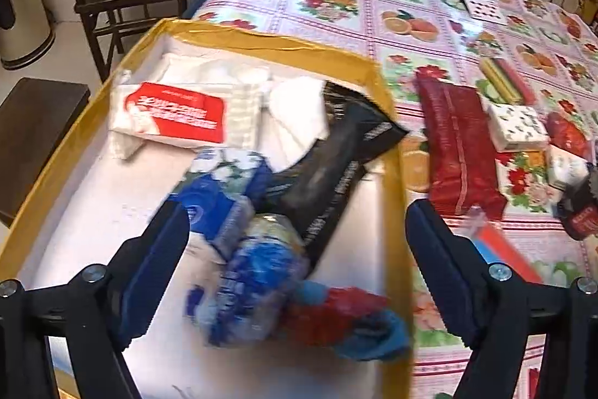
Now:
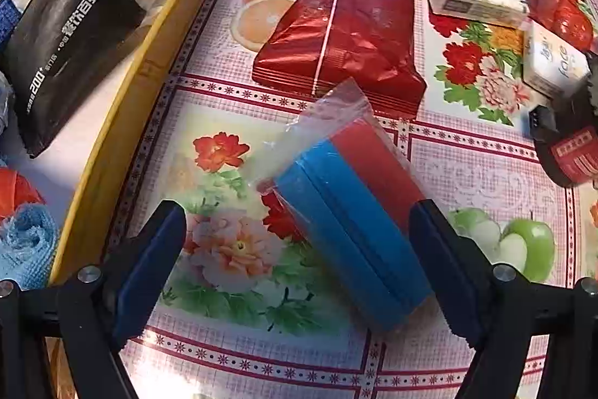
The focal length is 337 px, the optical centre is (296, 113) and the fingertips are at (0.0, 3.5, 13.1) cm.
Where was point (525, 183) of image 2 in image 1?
[559, 242]
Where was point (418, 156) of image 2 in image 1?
[508, 239]
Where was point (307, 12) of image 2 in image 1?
[450, 167]
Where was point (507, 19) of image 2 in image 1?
[536, 147]
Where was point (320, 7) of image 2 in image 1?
[454, 163]
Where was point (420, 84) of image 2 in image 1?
[505, 200]
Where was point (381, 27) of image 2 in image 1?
[482, 169]
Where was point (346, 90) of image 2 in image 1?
[476, 210]
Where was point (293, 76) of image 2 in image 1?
[447, 206]
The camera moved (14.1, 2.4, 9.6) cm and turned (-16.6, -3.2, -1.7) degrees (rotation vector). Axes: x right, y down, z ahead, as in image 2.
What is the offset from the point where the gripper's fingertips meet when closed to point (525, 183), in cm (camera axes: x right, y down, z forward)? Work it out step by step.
Match in image 1: (559, 242)
Lens distortion: too large to triangulate
Depth by eye ≈ 15.4 cm
Right of the camera ≈ 12.9 cm
Down from the camera ≈ 3.9 cm
From the fingertips = (right, down, depth) - fingertips = (12.9, 3.9, 15.4) - (0.0, 3.5, 13.1) = (12.9, 0.4, 2.3) cm
If I closed now, would that point be between the fingertips? no
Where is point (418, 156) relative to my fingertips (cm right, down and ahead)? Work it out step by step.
Match in image 1: (508, 239)
Lens distortion: too large to triangulate
Depth by eye ≈ 15.8 cm
Right of the camera ≈ 6.1 cm
Down from the camera ≈ 2.1 cm
From the fingertips = (right, down, depth) - fingertips = (6.1, 2.1, 15.8) - (0.0, 3.5, 13.1) = (6.1, -1.4, 2.7) cm
If I closed now, would that point be between the fingertips? no
